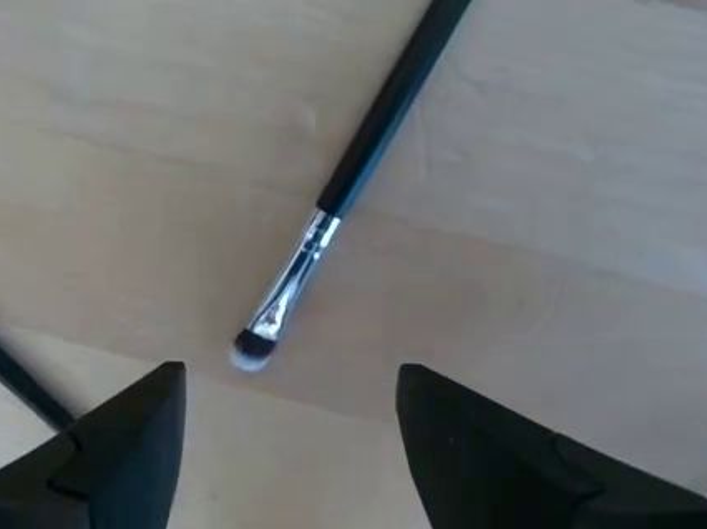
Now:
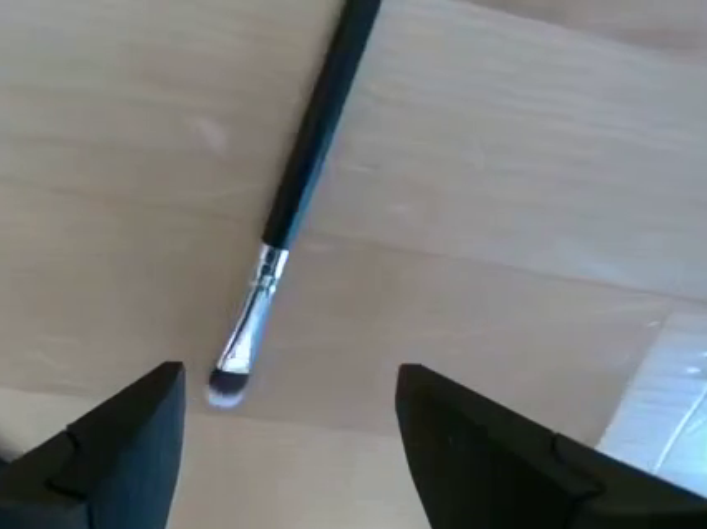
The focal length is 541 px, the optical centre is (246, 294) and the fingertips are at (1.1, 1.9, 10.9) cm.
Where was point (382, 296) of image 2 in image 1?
[448, 284]
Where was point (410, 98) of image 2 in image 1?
[508, 83]
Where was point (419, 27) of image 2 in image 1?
[526, 9]
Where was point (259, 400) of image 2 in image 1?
[287, 375]
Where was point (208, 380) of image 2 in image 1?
[234, 339]
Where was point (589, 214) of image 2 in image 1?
out of view
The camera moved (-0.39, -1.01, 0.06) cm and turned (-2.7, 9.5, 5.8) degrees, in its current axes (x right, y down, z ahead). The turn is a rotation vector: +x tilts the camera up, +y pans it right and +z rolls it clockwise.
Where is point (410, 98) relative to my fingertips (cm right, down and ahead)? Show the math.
Match in image 1: (508, 83)
Lens distortion: small
Corrected for the turn = (508, 83) rotated by (2.7, -9.5, -5.8) degrees = (386, 47)
Disparity in y = 47 − 98 = -51 px
Pixels from centre = 47 − 294 = -247 px
Depth = (focal length × move down − pixels from centre × move ahead) ÷ disparity = (541 × (-1.01) − (-247) × 0.06) ÷ (-51) = (-546.41 − (-14.82)) ÷ (-51) = -531.59 ÷ (-51) = 10.4 cm
Right of the camera = (x − centre x) × depth ÷ focal length = (410 − 246) × 10.4 ÷ 541 = 3.2 cm
Down from the camera = (y − centre y) × depth ÷ focal length = (98 − 294) × 10.4 ÷ 541 = -3.8 cm
Offset = (right, down, depth) − fingertips = (3.2, -3.8, 10.4) − (1.1, 1.9, 10.9) = (2.1, -5.7, -0.5) cm
Between the fingers? no
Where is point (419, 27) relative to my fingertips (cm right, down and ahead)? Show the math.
Match in image 1: (526, 9)
Lens distortion: small
Corrected for the turn = (526, 9) rotated by (2.7, -9.5, -5.8) degrees = (397, -26)
Disparity in y = -26 − 27 = -53 px
Pixels from centre = -26 − 294 = -320 px
Depth = (focal length × move down − pixels from centre × move ahead) ÷ disparity = (541 × (-1.01) − (-320) × 0.06) ÷ (-53) = (-546.41 − (-19.2)) ÷ (-53) = -527.21 ÷ (-53) = 9.9 cm
Right of the camera = (x − centre x) × depth ÷ focal length = (419 − 246) × 9.9 ÷ 541 = 3.2 cm
Down from the camera = (y − centre y) × depth ÷ focal length = (27 − 294) × 9.9 ÷ 541 = -4.9 cm
Offset = (right, down, depth) − fingertips = (3.2, -4.9, 9.9) − (1.1, 1.9, 10.9) = (2.1, -6.8, -1.0) cm
Between the fingers? no
